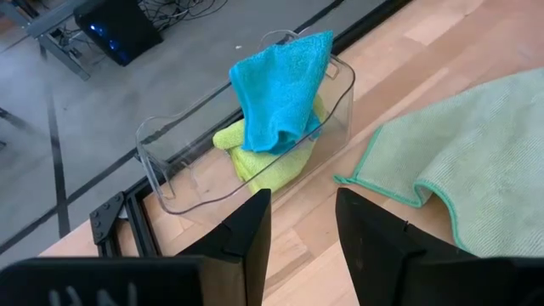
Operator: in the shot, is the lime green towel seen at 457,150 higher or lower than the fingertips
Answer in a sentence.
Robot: The lime green towel seen at 457,150 is higher in the shot.
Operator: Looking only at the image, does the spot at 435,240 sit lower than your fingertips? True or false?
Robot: True.
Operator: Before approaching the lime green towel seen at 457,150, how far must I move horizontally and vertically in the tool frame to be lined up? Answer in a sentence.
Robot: To line the gripper up with the lime green towel seen at 457,150 in its own frame, it should move 18.5 centimeters right and 3.9 centimeters down.
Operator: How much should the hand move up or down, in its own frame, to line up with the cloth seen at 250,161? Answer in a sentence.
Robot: For the arm to point straight at the cloth seen at 250,161, its up/down shift in the end effector's frame is 8.1 centimeters down.
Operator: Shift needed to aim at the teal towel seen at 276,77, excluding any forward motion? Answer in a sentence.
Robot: 0.8 centimeters left and 2.9 centimeters up should do it.
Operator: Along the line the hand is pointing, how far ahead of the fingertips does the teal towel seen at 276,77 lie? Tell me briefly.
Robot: Estimated 26.5 centimeters.
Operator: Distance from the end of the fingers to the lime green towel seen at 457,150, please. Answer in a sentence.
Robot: The lime green towel seen at 457,150 is 26.1 centimeters away.
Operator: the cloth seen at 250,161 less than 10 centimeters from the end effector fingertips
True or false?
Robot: False.
